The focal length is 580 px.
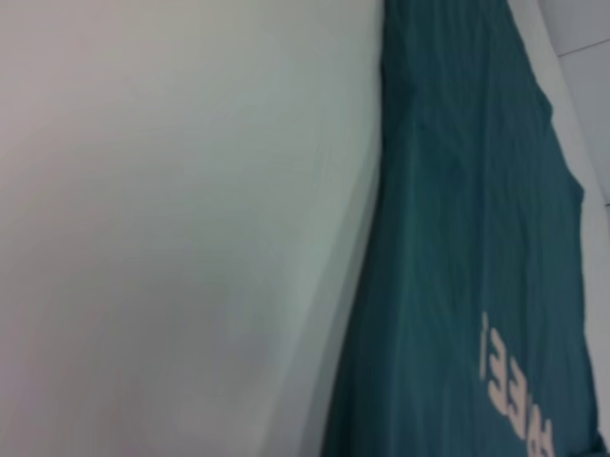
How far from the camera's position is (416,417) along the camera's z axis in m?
0.269

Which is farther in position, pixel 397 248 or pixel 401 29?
pixel 401 29

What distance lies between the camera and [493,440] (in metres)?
0.358

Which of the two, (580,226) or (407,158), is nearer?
(407,158)

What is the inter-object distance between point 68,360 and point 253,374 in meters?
0.067

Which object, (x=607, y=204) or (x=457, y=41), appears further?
(x=607, y=204)

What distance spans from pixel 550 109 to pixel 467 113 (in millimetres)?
349

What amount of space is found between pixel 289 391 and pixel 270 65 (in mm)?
124

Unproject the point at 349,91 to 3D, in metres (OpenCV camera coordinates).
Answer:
(0.025, -0.069, 0.286)

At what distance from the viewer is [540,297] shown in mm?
540

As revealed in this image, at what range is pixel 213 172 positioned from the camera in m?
0.187

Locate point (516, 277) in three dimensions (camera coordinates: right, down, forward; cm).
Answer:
(17.8, 3.7, 48.0)

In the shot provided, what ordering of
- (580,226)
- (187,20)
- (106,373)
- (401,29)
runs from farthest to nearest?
(580,226)
(401,29)
(187,20)
(106,373)

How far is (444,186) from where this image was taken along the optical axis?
0.368m

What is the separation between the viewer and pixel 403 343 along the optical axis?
10.53 inches

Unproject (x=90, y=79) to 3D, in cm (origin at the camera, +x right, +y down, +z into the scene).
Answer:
(-5.4, -4.0, 15.3)

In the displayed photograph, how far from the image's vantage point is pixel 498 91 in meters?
0.549

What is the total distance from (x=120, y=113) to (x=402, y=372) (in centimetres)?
17.0

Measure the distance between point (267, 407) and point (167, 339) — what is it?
48 mm

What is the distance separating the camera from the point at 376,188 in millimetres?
291

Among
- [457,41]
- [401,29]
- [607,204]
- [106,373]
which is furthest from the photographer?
[607,204]

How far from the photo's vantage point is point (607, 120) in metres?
1.046

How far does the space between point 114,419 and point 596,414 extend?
61.4 centimetres
